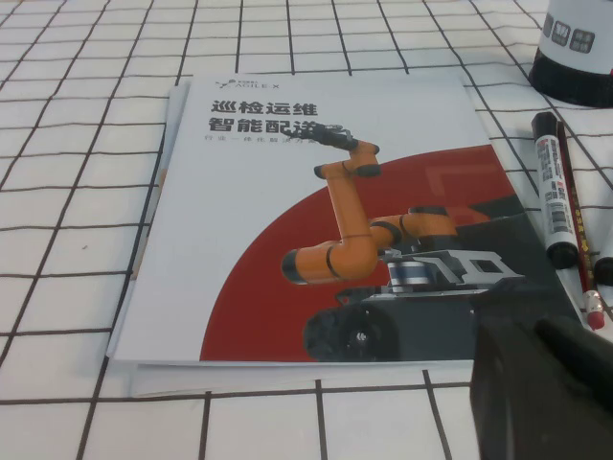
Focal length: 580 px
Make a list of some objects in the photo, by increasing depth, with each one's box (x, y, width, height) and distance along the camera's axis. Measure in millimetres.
1. red pencil: [557, 122, 47, 208]; 291 mm
2. white and black container: [530, 0, 83, 107]; 432 mm

